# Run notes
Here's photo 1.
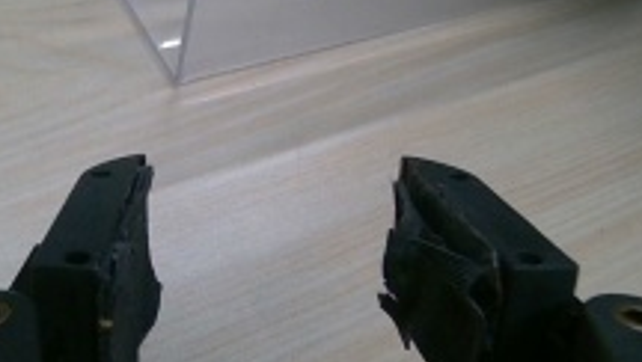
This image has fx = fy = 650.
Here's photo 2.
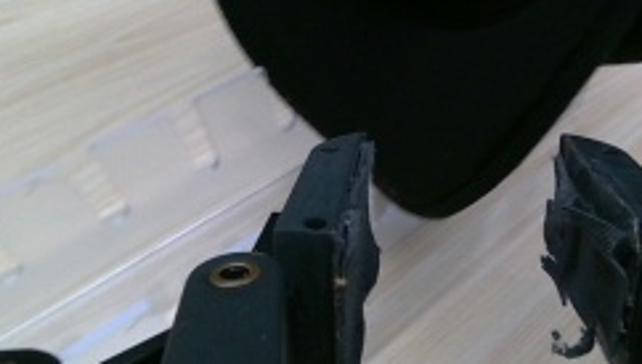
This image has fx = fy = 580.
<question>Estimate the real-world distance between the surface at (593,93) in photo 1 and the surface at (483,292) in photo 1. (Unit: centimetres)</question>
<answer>18.7</answer>
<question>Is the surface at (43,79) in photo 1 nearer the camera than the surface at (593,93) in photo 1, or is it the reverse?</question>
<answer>surface at (43,79) in photo 1</answer>
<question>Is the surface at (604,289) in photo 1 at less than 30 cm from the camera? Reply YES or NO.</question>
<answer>YES</answer>
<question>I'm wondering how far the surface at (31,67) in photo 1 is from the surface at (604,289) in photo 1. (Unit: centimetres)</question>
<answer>17.6</answer>
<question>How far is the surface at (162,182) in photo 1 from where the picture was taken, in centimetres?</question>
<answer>17.0</answer>
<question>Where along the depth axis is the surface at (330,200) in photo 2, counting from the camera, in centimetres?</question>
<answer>8.4</answer>
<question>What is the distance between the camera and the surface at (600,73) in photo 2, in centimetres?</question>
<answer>32.3</answer>
